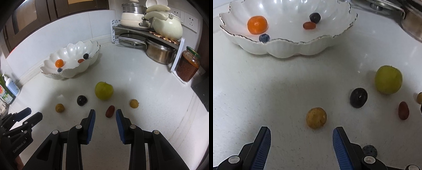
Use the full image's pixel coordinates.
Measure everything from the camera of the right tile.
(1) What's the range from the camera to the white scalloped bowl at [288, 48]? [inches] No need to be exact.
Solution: 9in.
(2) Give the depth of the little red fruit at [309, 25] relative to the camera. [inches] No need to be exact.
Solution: 13in.
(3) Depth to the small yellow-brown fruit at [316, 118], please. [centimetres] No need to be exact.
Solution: 19cm.
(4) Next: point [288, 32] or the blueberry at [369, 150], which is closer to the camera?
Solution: The blueberry at [369, 150].
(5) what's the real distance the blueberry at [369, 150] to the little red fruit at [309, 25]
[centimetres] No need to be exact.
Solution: 28cm.
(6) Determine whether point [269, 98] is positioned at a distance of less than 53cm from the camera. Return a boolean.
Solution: True
